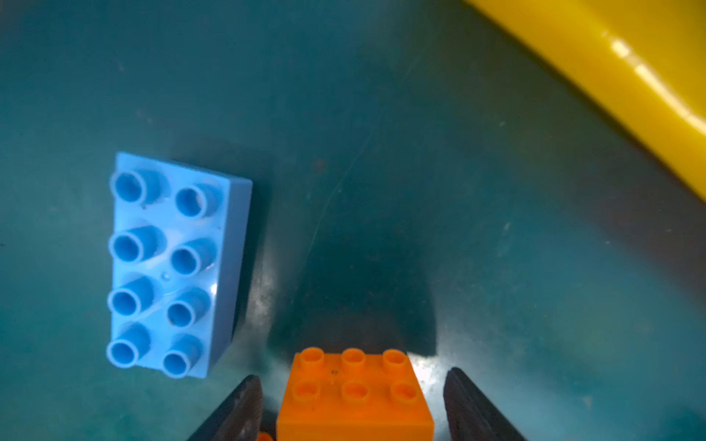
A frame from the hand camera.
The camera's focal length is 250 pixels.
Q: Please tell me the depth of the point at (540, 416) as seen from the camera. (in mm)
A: 113 mm.
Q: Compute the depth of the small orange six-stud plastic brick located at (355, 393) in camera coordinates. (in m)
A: 0.083 m.
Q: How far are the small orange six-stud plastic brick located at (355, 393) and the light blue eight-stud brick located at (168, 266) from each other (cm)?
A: 7.1 cm.
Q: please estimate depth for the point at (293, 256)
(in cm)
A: 9.7 cm.
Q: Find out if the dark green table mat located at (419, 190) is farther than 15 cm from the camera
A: No.
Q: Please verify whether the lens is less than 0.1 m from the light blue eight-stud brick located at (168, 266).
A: Yes.
